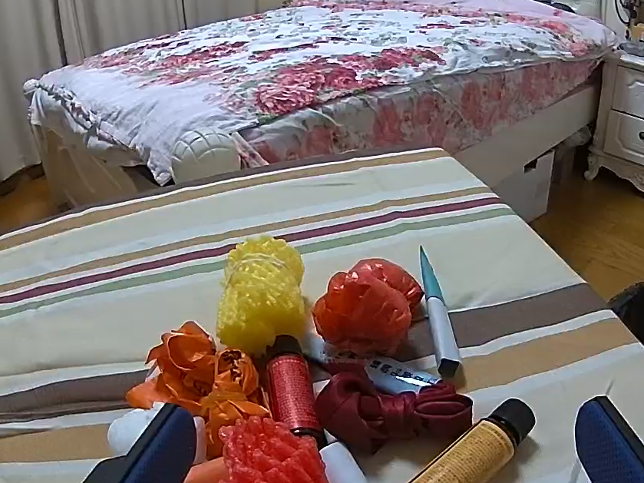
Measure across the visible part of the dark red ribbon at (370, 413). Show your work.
Physical size ≈ 7.0 cm
Edges: (315, 406), (470, 426)
Apparent size = sqrt((470 - 315)^2 + (426 - 406)^2) = 156 px
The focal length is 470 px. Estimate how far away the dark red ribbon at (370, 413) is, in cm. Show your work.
Distance = focal length * physical size / apparent size = 470 * 7.0 / 156 = 21.1 cm
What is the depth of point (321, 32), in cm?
128.6
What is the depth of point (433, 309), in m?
0.262
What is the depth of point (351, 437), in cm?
20.0
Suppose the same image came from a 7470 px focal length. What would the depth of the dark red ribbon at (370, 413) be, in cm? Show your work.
Distance = focal length * physical size / apparent size = 7470 * 7.0 / 156 = 335.2 cm
